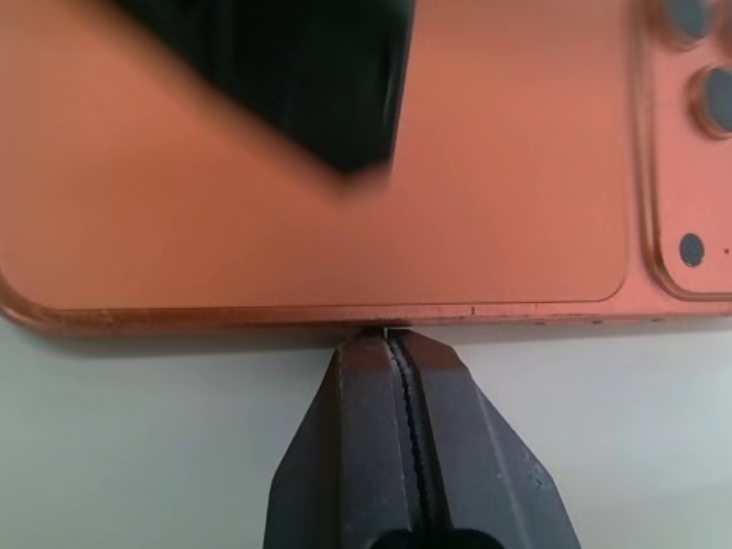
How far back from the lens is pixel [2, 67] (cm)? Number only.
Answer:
7.8
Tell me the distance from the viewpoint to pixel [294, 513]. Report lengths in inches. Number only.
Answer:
2.4
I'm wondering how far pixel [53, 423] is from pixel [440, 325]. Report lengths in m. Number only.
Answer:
0.064
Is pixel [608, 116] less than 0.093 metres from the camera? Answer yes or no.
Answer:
No.
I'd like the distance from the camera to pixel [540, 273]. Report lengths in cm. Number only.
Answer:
10.7
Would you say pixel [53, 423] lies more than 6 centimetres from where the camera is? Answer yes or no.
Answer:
Yes.
